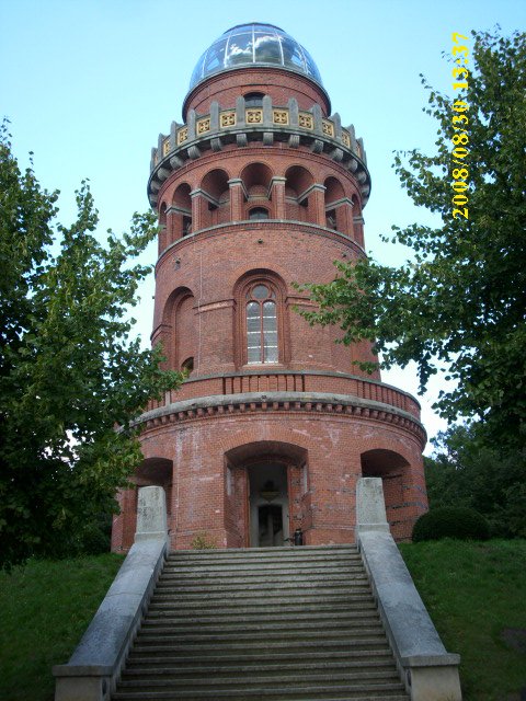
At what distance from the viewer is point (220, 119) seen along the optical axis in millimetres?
24891

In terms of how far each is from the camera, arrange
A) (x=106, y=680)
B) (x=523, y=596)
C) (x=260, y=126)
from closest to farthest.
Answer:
1. (x=106, y=680)
2. (x=523, y=596)
3. (x=260, y=126)

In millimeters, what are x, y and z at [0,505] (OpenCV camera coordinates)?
(-3324, 1964, 9195)

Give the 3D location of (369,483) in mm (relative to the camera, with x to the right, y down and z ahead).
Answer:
(2123, 2646, 14430)

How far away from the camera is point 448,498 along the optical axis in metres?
33.9

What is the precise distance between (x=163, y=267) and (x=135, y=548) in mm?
12975

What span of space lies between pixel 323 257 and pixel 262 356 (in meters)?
4.03

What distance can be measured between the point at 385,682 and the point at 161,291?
1691 centimetres

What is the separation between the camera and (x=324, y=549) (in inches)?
569

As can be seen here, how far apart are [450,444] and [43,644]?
7.30 metres

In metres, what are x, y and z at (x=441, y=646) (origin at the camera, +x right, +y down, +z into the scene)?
(2.43, 4.04, 9.91)

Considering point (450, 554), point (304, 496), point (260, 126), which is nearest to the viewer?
point (450, 554)

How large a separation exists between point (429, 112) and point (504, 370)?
511 cm

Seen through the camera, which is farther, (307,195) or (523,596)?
(307,195)

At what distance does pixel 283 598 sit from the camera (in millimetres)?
12422

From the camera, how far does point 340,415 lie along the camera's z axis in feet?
66.3

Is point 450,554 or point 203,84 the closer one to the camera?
point 450,554

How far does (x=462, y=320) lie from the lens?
11.6 m

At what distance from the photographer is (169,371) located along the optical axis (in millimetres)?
12070

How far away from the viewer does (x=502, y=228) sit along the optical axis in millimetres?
10906

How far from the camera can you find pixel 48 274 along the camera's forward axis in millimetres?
9969

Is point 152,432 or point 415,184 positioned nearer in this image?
point 415,184

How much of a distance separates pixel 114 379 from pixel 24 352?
85.1 inches
